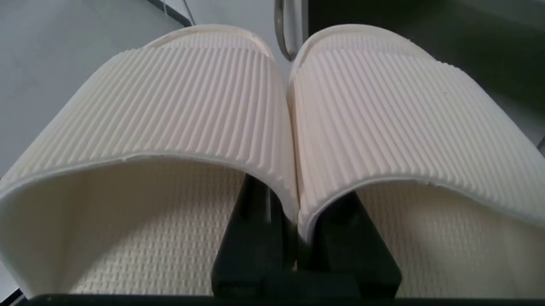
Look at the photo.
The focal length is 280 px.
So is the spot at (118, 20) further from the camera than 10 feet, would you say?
nope
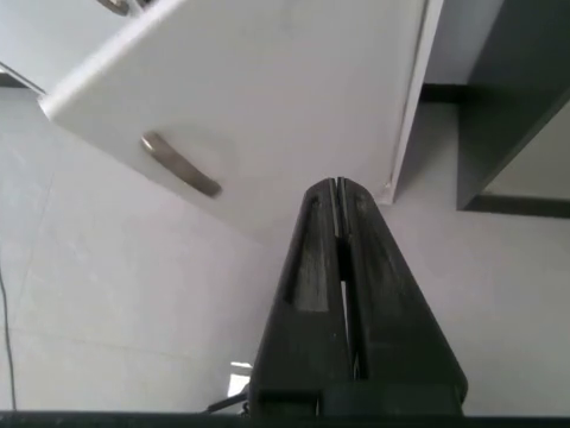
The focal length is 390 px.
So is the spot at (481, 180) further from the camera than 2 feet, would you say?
yep
